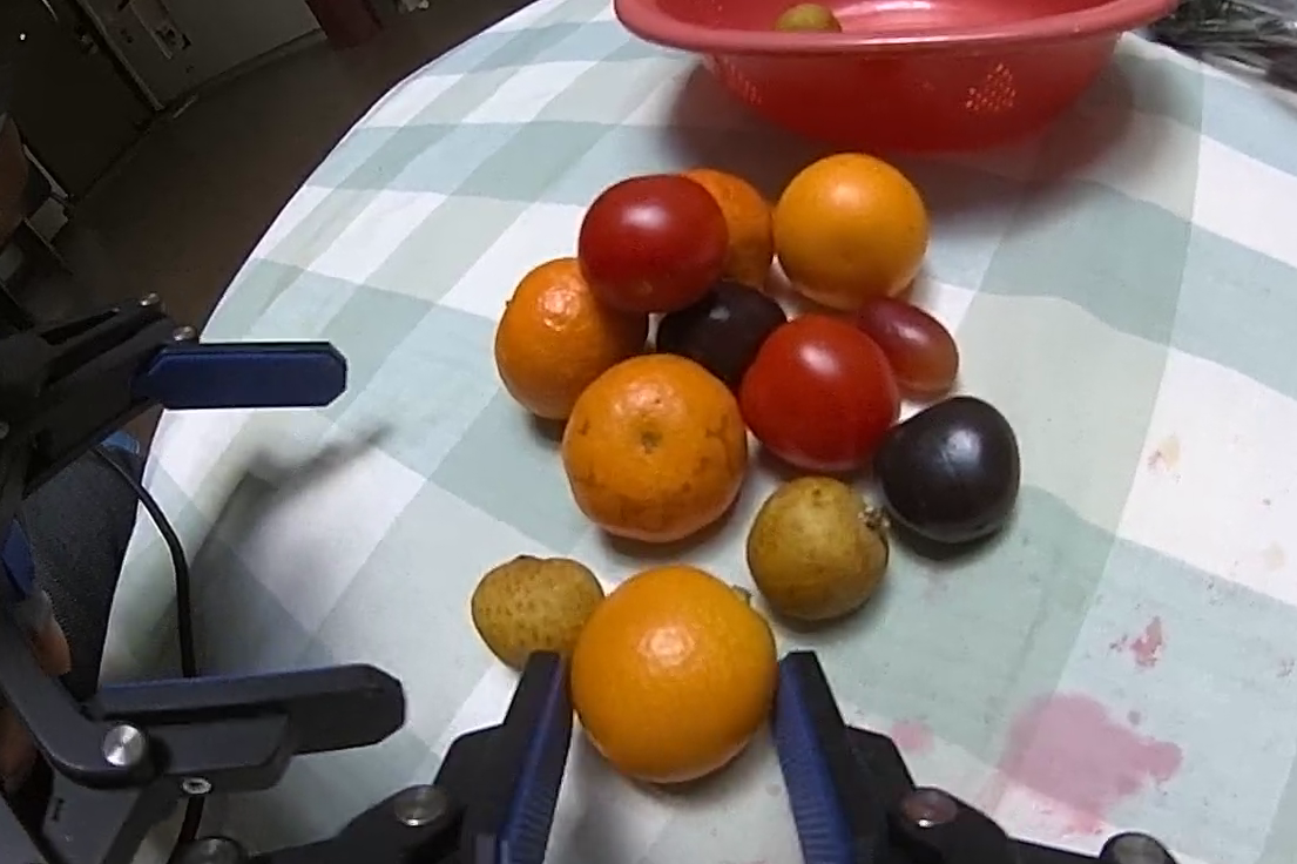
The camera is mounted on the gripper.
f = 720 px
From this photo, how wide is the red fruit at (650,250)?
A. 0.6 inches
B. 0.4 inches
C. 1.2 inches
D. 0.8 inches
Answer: C. 1.2 inches
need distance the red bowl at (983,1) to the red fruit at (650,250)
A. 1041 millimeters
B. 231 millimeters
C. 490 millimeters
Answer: B. 231 millimeters
